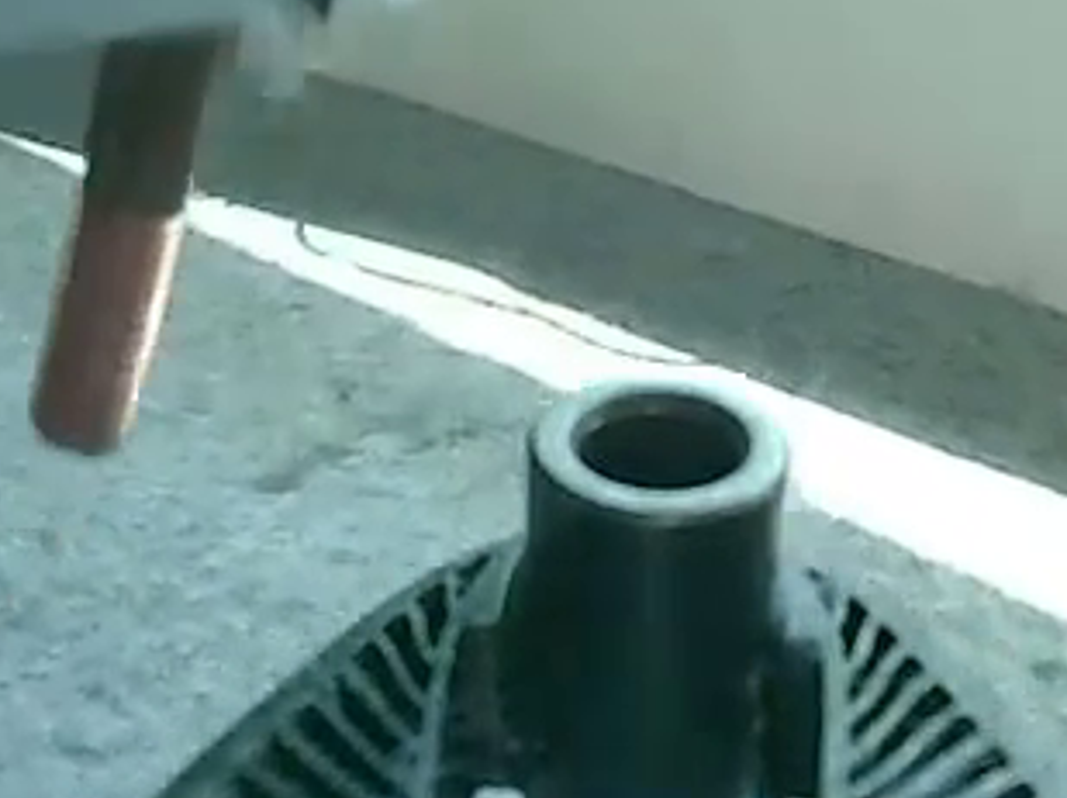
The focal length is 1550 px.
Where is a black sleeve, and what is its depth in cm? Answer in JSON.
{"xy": [657, 620], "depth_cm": 10.1}
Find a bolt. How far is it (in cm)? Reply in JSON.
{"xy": [139, 153], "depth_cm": 13.5}
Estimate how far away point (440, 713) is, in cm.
10.0
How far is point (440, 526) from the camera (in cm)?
37.4
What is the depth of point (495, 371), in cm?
44.3
